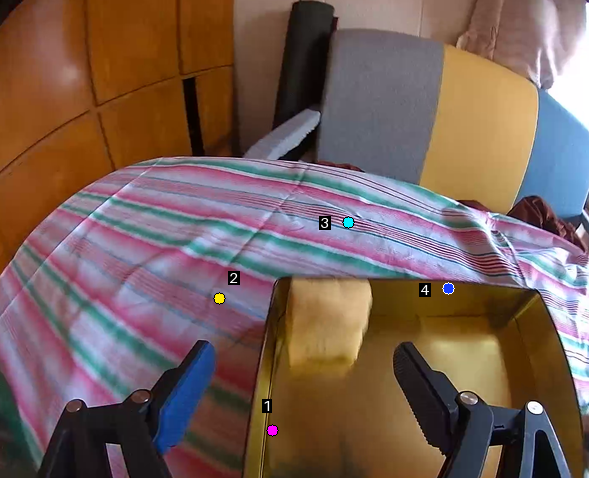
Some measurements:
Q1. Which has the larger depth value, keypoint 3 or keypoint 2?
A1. Keypoint 3.

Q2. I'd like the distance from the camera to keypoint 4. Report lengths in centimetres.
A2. About 19.3 centimetres.

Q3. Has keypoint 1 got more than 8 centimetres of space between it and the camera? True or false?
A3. True.

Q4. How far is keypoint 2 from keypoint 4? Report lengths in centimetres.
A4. About 21.4 centimetres.

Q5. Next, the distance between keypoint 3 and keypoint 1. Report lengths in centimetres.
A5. About 25.3 centimetres.

